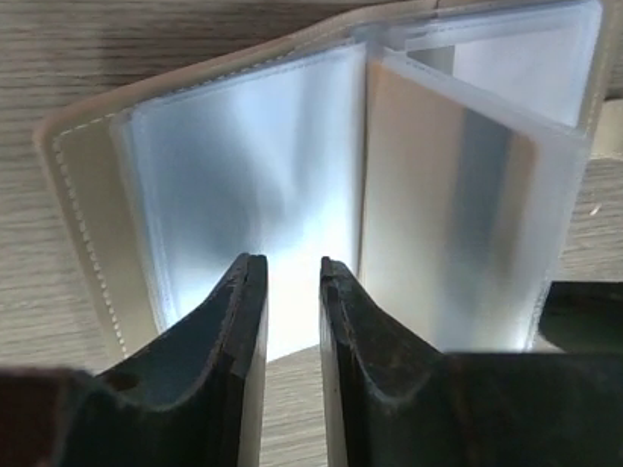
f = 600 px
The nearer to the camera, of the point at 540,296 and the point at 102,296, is the point at 540,296.
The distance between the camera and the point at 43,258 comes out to 6.3 inches.
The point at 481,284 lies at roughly 5.3 inches from the camera.
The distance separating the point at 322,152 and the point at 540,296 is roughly 2.4 inches.
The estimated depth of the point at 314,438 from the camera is 9.9 inches.
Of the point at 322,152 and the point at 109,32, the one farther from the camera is the point at 322,152.
